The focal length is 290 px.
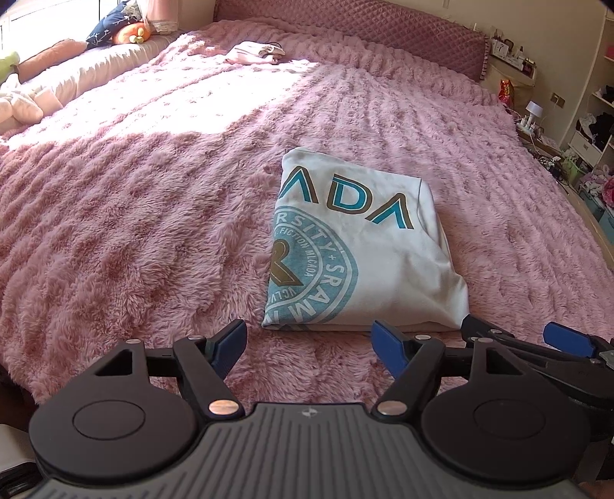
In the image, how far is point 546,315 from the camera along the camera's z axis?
32.0cm

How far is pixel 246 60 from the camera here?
3.737ft

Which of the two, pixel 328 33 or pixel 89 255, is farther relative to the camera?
pixel 328 33

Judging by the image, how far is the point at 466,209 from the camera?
1.644 ft

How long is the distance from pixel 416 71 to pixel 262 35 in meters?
0.98

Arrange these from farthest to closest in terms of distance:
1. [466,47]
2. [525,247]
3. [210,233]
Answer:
[466,47] > [525,247] > [210,233]

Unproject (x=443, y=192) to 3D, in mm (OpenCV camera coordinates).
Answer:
(272, -129, 528)

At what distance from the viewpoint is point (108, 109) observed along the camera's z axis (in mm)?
636

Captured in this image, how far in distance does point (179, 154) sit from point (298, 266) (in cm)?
37.4

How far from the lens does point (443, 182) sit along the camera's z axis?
0.56m

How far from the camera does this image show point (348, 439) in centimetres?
5.2

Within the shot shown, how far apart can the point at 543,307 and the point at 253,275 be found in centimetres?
43.8

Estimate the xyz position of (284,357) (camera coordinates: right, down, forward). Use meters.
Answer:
(-0.024, 0.099, 0.268)

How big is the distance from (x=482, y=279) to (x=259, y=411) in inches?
15.91

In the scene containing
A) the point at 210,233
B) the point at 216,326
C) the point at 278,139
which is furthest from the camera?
the point at 278,139

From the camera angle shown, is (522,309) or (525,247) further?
(525,247)

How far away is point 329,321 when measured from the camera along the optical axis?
0.898ft

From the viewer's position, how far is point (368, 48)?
4.852ft

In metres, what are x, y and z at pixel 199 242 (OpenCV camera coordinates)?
(-0.143, -0.018, 0.356)

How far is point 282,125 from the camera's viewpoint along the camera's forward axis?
0.63 metres

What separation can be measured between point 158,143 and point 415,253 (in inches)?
20.94

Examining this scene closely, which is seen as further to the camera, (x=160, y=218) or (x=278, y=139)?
(x=278, y=139)

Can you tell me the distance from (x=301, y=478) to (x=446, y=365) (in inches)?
2.56
